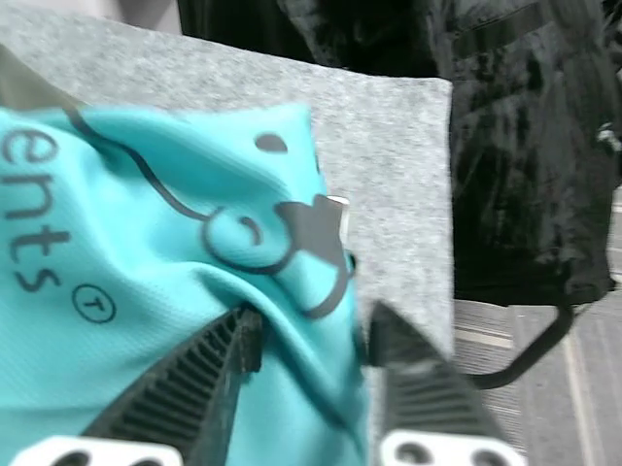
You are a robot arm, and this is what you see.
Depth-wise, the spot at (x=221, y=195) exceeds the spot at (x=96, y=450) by 8 cm.
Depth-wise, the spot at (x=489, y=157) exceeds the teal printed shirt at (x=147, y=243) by 36 cm.
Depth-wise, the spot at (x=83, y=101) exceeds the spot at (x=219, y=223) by 11 cm.
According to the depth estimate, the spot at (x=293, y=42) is 45 cm from the camera.
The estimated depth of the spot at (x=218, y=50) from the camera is 30 cm.
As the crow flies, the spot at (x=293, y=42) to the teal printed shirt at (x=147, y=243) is 36 cm.
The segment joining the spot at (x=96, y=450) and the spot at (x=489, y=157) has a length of 52 cm.
